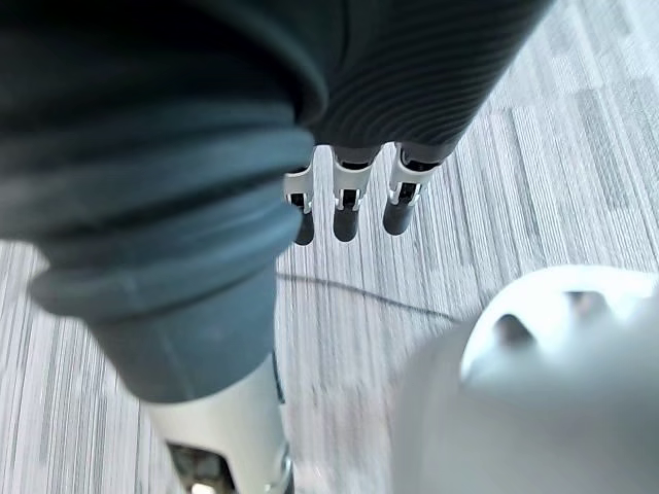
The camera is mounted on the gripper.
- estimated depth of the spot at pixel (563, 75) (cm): 51.7
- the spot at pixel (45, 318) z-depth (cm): 88.8
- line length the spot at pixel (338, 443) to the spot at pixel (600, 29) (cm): 83.6
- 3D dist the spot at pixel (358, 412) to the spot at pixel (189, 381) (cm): 54.0
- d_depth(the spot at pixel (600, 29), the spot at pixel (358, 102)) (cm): 43.6
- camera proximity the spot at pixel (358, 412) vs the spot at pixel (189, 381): spot at pixel (189, 381)
